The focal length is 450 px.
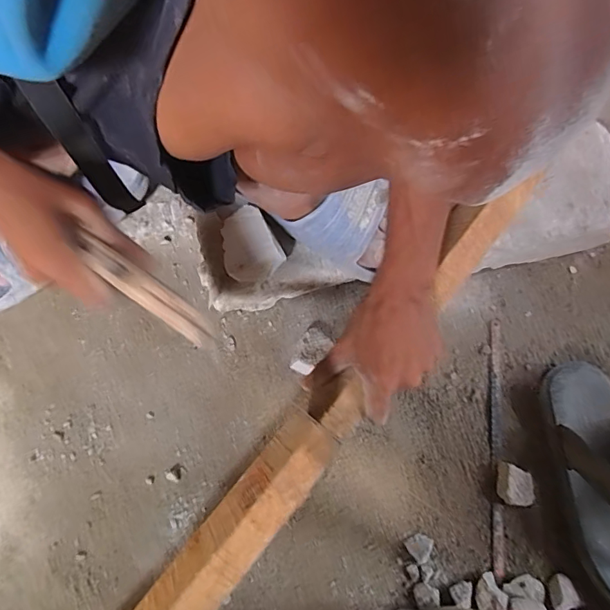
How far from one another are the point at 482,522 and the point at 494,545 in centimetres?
2.5

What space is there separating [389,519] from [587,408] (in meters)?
0.259

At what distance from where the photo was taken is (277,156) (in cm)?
22.3

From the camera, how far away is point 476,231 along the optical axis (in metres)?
0.467

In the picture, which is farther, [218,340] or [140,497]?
[218,340]

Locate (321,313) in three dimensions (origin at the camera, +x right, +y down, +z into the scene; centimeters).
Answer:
(2.1, 1.1, 57.0)

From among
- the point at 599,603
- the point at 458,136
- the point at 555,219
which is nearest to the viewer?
the point at 458,136

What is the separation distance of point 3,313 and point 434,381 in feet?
1.765

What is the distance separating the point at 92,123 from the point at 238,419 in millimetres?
337

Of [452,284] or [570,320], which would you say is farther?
[570,320]

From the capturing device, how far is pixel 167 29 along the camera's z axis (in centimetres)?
23.1

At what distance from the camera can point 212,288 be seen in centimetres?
49.6

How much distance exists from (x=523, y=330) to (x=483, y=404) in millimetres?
112

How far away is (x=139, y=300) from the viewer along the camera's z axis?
1.112 feet

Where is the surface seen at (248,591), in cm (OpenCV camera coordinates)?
(-5.8, 29.4, 46.2)

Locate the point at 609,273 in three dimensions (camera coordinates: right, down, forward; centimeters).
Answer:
(40.9, -4.3, 60.6)

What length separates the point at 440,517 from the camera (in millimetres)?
490

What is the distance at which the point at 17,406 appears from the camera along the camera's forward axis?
527mm

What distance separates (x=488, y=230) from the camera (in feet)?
1.547

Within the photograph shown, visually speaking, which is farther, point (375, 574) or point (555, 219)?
point (555, 219)

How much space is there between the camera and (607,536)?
0.471 meters

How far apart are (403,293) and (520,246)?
237mm

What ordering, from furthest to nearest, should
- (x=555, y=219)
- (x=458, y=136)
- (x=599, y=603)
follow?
(x=555, y=219)
(x=599, y=603)
(x=458, y=136)
